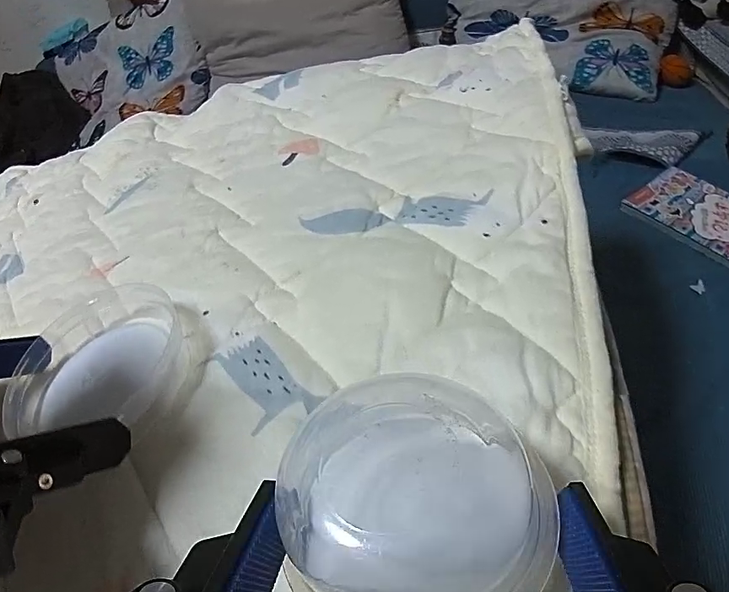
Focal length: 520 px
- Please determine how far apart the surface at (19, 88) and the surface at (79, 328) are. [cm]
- About 184.3 centimetres apart.
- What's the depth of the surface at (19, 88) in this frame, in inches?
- Around 58.2 inches.
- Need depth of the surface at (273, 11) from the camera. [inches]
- It's about 49.6 inches away.
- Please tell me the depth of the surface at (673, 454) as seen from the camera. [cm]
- Its depth is about 42.7 centimetres.
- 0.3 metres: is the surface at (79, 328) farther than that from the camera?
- No.
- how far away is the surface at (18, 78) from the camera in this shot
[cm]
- Estimated at 150.7 centimetres.
